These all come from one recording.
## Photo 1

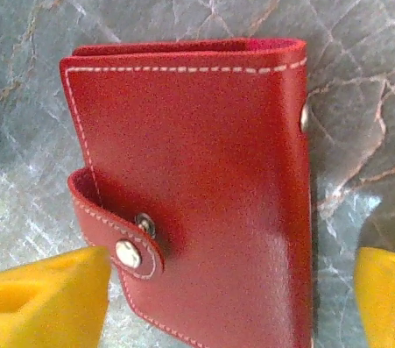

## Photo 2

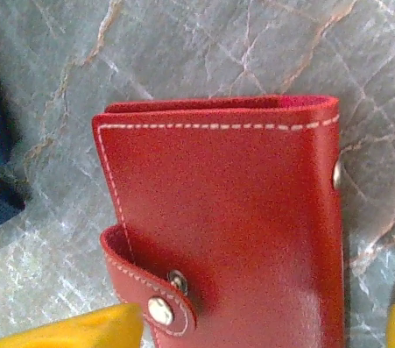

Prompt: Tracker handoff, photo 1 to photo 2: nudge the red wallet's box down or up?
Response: down

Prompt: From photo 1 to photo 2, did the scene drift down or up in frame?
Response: down

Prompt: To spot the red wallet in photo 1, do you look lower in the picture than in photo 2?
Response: no

